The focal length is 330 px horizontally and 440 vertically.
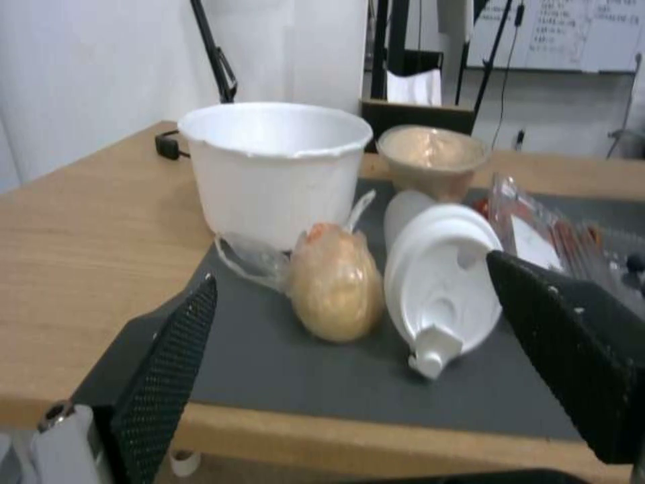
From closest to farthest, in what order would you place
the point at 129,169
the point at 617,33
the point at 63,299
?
the point at 63,299 < the point at 129,169 < the point at 617,33

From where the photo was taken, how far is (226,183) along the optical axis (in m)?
0.333

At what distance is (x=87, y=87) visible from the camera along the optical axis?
77.0 cm

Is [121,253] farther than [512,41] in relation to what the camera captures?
No

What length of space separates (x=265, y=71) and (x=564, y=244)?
61.0cm

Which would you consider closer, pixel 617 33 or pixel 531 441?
pixel 531 441

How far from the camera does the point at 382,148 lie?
1.465ft

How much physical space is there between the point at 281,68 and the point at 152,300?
0.536m

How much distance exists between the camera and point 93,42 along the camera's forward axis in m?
0.737

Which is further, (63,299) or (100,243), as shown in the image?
(100,243)

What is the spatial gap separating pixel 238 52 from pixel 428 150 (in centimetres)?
45.1

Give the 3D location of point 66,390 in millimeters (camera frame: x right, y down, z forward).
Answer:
(-180, 78, 228)

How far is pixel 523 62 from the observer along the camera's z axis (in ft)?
7.895

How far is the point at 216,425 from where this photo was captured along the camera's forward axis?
21.4cm

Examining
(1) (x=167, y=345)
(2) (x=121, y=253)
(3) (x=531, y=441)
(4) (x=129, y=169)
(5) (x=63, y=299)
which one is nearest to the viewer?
(1) (x=167, y=345)

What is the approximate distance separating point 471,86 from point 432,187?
2459 millimetres

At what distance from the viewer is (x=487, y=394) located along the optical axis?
23.5cm

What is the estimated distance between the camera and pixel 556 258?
338mm

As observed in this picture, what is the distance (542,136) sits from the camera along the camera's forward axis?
9.098 feet

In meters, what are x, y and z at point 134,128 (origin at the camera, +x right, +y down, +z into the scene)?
(-0.456, -0.212, 0.795)

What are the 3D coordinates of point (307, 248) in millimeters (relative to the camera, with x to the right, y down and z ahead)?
(-11, 2, 262)

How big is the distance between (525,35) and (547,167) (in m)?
2.173

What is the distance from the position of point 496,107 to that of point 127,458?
124.09 inches
